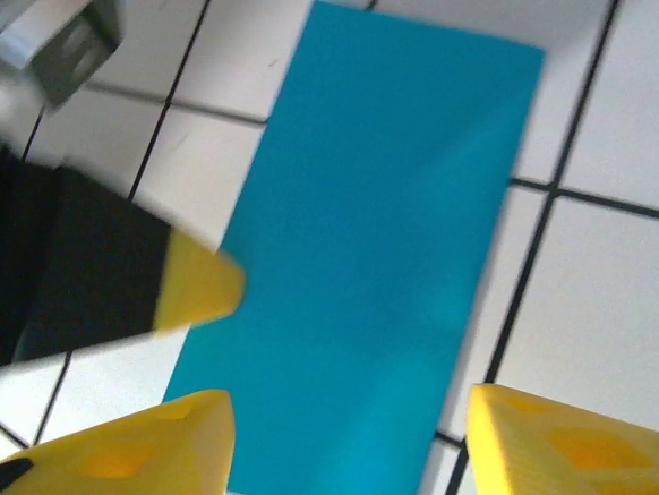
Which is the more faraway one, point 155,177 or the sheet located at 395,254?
Point 155,177
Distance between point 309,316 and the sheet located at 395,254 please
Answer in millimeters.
42 mm
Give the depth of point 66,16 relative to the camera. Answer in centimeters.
13.0 cm
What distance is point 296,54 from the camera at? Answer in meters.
0.204 m
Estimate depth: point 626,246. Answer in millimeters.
153 mm
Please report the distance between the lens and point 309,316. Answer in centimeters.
17.7 cm
